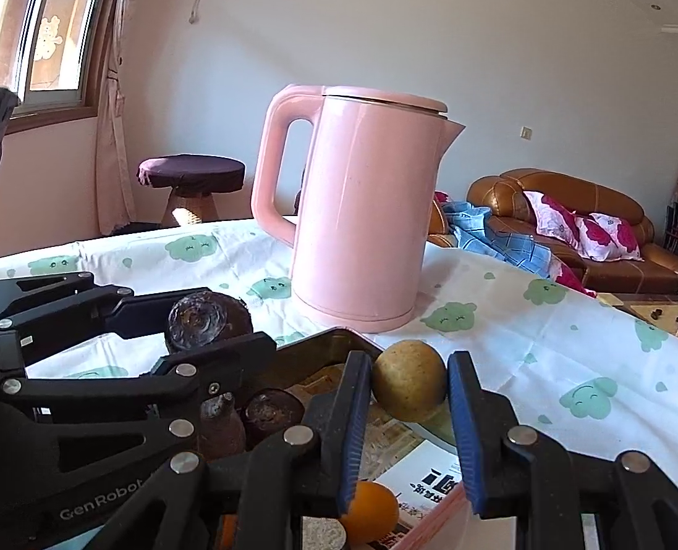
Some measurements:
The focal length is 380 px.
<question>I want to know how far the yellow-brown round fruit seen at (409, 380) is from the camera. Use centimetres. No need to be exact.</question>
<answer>About 11cm from the camera.</answer>
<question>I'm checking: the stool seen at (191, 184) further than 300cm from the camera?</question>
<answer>nope</answer>
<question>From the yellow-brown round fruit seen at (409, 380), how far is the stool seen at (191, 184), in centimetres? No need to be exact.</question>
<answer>I'd say 195cm.</answer>
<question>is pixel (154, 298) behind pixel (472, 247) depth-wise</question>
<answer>nope</answer>
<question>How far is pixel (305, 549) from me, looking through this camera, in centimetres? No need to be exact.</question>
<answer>13cm.</answer>
